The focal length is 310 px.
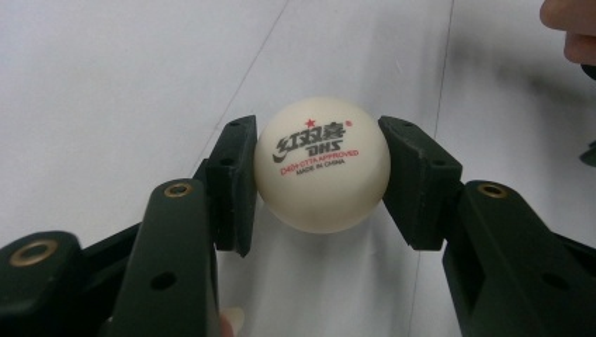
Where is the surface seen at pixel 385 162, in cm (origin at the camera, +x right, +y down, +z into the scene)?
(2.5, -0.2, 8.6)

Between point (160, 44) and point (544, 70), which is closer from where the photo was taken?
point (160, 44)

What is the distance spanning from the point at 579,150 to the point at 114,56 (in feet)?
0.769

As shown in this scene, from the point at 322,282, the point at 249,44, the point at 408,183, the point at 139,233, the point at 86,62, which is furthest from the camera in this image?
the point at 249,44

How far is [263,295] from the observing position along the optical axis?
0.099m

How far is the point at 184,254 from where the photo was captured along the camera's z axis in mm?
56

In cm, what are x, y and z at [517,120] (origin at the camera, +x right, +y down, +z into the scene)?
(11.9, -2.6, 16.2)

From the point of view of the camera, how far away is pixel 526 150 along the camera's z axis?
0.153m

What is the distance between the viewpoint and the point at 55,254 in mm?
57

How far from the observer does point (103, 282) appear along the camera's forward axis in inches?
2.48

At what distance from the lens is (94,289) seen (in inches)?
2.42

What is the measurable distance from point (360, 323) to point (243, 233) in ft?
0.172

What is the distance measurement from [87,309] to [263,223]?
58 millimetres

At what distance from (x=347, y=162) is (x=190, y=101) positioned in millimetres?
81

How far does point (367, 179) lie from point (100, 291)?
2.59 inches

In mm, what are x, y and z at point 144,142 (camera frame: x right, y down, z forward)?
(-58, -10, 115)

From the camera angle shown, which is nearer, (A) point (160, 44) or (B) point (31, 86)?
(B) point (31, 86)

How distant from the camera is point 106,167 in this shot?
0.107m

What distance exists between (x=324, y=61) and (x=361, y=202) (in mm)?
96

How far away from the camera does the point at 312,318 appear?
0.099 meters

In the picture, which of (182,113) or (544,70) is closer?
(182,113)

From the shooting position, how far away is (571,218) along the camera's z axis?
0.455 ft

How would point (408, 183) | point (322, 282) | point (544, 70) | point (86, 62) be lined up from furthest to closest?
point (544, 70), point (86, 62), point (322, 282), point (408, 183)
